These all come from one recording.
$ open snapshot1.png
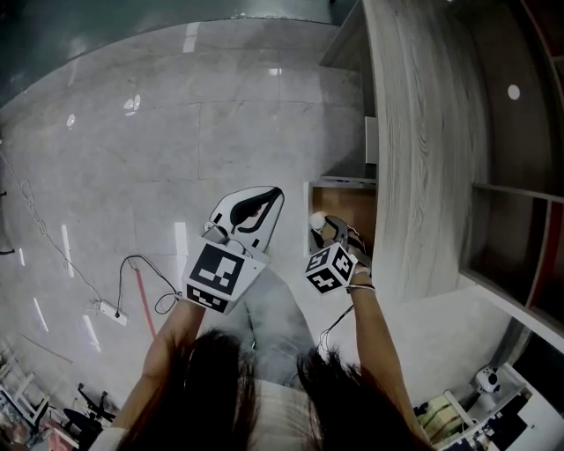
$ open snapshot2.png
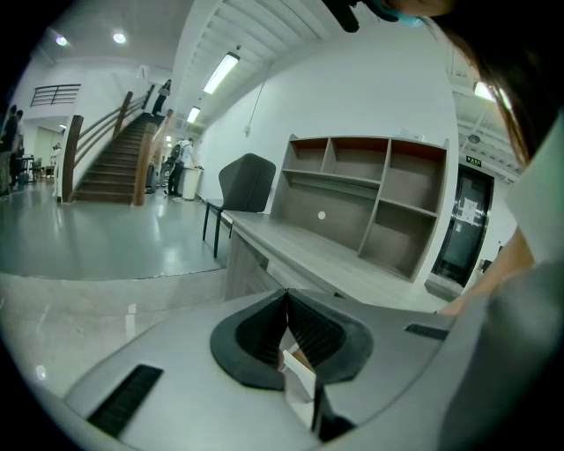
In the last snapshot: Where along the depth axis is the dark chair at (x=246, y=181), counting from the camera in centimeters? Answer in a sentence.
Relative to the camera, the dark chair at (x=246, y=181) sits at a depth of 84.2 cm.
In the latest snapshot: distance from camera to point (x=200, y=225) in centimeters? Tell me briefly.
Looking through the camera, point (x=200, y=225) is about 152.0 cm away.
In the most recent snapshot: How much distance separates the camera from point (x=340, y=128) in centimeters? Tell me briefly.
The camera depth at point (x=340, y=128) is 69.4 cm.
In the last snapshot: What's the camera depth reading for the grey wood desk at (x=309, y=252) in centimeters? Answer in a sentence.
The grey wood desk at (x=309, y=252) appears at a camera distance of 46.8 cm.
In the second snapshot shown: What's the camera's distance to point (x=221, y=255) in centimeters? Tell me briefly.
The image puts point (x=221, y=255) at a depth of 105.8 cm.
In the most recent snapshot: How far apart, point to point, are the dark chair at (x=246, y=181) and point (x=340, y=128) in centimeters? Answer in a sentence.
Between the dark chair at (x=246, y=181) and point (x=340, y=128), the distance is 70.4 cm.
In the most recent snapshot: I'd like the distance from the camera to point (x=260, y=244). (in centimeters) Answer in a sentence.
Relative to the camera, point (x=260, y=244) sits at a depth of 51.9 cm.
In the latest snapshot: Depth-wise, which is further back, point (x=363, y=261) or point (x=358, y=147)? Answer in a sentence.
Seen from the camera, of point (x=363, y=261) and point (x=358, y=147) the further one is point (x=358, y=147).
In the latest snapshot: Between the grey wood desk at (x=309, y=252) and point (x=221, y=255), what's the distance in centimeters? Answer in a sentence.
The real-world distance between the grey wood desk at (x=309, y=252) and point (x=221, y=255) is approximately 87.1 cm.
